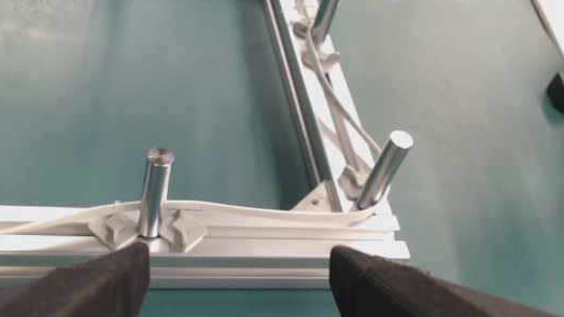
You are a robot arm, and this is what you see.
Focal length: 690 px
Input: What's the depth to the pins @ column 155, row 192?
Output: Depth: 32.1 centimeters.
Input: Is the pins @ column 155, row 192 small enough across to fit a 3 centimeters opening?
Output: yes
